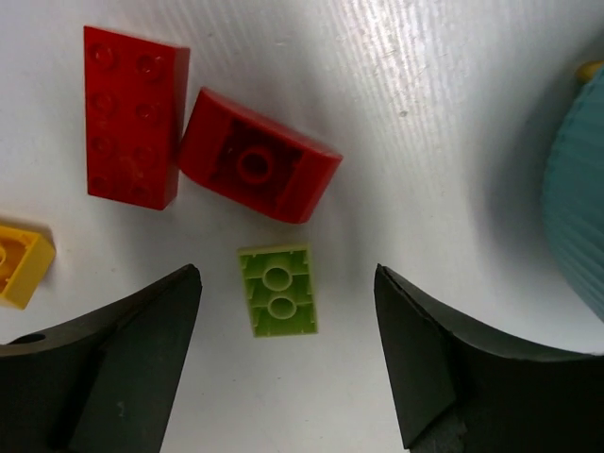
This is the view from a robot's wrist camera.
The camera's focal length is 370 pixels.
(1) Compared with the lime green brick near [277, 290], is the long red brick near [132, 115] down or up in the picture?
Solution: up
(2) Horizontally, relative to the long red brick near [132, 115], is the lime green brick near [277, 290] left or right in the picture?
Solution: right
